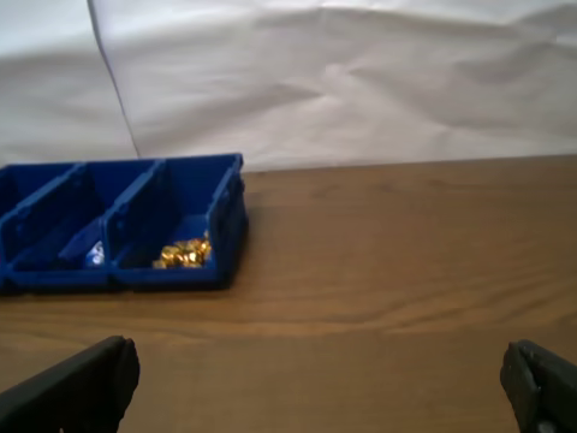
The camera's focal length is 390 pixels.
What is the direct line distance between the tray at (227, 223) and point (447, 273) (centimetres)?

That's roughly 22.4 cm.

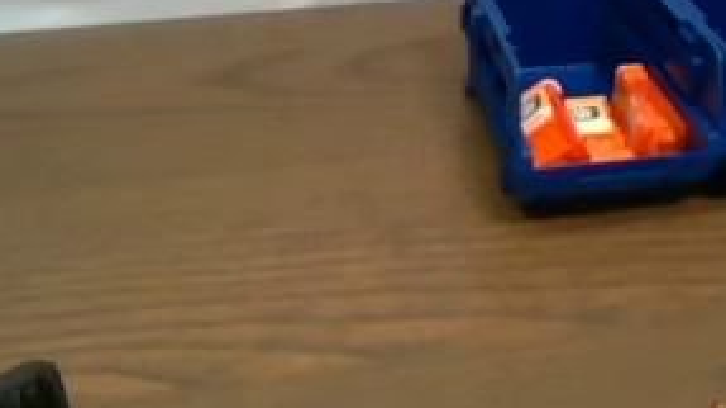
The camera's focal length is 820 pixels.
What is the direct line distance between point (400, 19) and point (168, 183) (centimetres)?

That's roughly 23.2 cm.

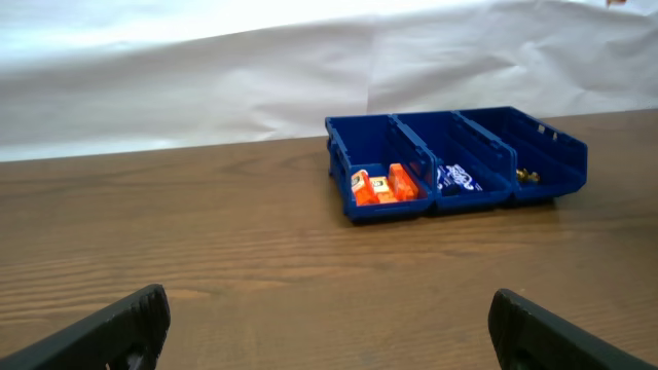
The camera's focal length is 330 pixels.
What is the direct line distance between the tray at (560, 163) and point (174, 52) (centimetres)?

That's roughly 56.9 cm.

